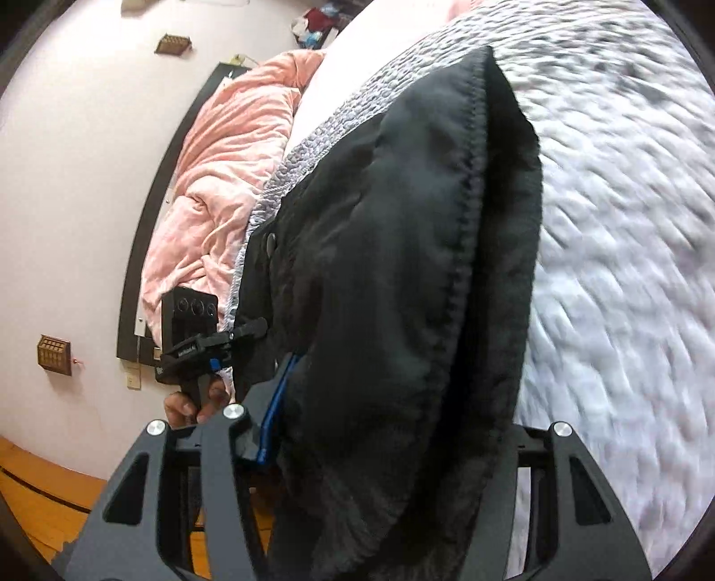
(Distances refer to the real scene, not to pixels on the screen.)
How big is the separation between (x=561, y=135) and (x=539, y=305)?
143mm

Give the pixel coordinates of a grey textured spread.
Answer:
[626, 268]

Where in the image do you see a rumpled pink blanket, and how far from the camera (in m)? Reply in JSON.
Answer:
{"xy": [224, 170], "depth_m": 0.770}

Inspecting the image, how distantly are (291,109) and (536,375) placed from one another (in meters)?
1.20

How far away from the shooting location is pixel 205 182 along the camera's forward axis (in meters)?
0.75

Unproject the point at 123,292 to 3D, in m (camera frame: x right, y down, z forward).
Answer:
(-1.265, 0.000, 1.062)

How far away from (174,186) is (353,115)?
4.235ft

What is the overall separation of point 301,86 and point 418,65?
94.6 centimetres

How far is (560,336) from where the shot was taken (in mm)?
144

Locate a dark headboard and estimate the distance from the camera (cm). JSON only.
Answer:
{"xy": [148, 233], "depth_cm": 113.3}

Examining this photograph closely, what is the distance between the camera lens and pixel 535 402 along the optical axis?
0.480ft

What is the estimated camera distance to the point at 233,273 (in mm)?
718

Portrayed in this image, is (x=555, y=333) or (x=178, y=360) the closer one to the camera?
(x=555, y=333)

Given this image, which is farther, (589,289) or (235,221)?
(235,221)

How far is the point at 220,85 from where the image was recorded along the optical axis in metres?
1.27

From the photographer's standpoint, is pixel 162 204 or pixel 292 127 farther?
pixel 162 204

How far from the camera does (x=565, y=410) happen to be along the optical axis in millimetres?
128

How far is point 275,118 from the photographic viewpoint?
0.89 metres

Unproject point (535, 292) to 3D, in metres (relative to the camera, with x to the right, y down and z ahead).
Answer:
(0.125, 0.000, 0.166)

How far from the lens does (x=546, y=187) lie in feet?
0.54
